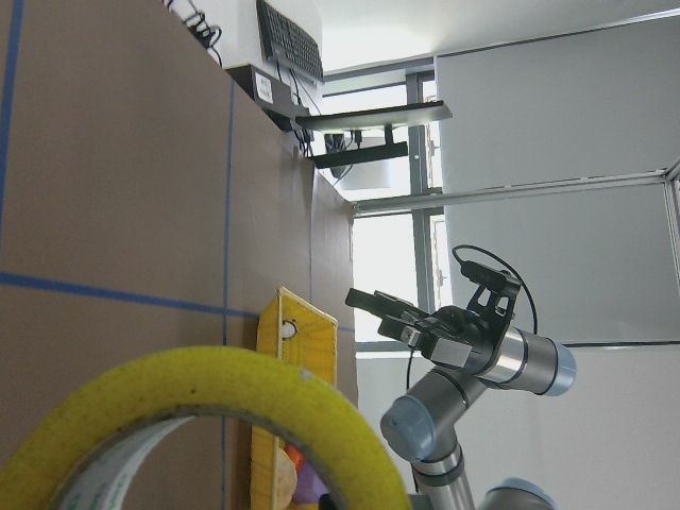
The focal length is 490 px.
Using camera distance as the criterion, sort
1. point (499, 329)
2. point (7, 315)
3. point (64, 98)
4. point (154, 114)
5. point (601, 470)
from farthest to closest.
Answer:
point (601, 470) > point (154, 114) > point (499, 329) > point (64, 98) > point (7, 315)

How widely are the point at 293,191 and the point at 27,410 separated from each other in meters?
0.750

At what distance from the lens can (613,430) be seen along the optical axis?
2.292 meters

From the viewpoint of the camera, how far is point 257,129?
3.124 ft

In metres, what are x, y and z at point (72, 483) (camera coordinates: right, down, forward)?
(-0.064, 0.054, 0.118)

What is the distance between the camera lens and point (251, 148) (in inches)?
36.27

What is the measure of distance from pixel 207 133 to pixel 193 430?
1.460 ft

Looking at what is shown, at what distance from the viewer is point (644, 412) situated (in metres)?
2.279

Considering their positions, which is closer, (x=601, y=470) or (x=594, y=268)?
(x=601, y=470)

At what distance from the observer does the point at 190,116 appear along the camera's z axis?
2.394 feet

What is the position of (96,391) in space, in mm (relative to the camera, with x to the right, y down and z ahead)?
(-61, 34, 123)

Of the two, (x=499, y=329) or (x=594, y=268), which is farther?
(x=594, y=268)

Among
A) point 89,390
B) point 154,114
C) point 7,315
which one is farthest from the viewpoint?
point 154,114

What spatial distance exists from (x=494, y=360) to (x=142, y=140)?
51.1 centimetres

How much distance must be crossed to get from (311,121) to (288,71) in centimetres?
38.8

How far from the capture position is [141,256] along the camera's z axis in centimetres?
60.7

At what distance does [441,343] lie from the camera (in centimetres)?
52.6

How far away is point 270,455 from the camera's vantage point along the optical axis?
0.795 meters

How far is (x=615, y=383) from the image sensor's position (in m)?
2.333

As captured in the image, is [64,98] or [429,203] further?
[429,203]

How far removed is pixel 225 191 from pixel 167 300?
0.784 ft

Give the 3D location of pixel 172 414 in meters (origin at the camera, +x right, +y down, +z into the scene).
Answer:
(-0.042, 0.039, 0.123)

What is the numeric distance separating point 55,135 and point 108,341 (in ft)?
0.734
